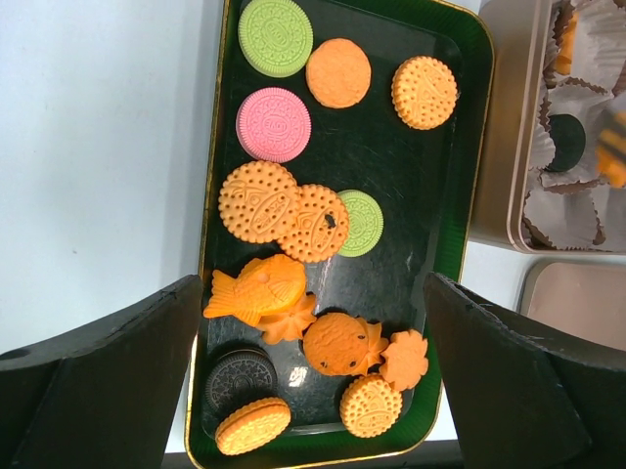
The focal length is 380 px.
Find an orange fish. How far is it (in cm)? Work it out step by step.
Location: (270, 285)
Edge pixels: (246, 266), (261, 316)
Span in pixels = sqrt((261 - 246)**2 + (316 - 266)**2) = 52 px
Real span ~ 3.1 cm
Distance = focal length * real span / span in pixels = 380 * 3.1 / 52 = 22.7 cm
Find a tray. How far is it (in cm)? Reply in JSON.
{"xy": [418, 173], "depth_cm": 27.6}
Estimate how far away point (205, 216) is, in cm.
21.1
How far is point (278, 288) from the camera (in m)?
0.224
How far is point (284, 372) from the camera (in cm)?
26.4
